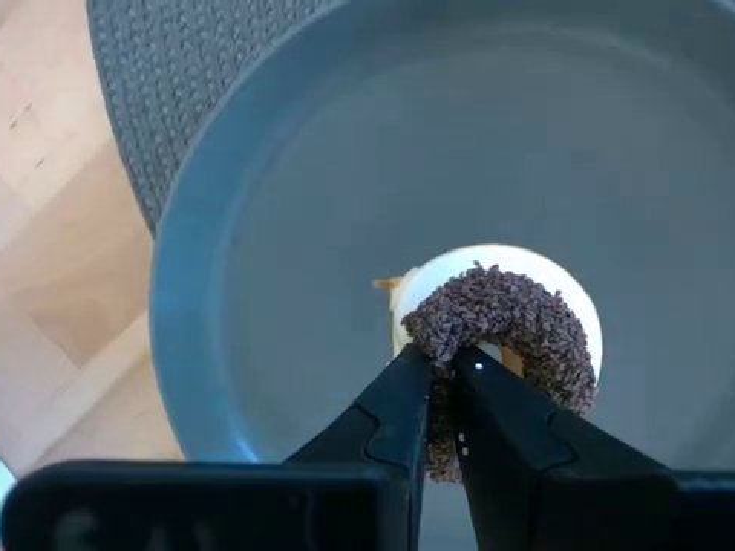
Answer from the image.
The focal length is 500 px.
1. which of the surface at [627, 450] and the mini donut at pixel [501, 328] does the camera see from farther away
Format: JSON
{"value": "mini donut at pixel [501, 328]"}
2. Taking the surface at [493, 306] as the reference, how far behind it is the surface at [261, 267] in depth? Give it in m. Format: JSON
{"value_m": 0.042}
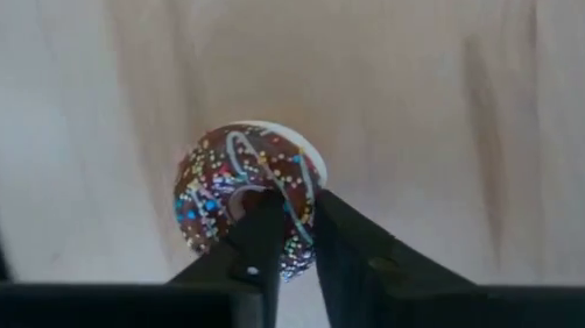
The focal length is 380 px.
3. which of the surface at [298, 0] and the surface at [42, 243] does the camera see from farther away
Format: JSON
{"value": "surface at [42, 243]"}
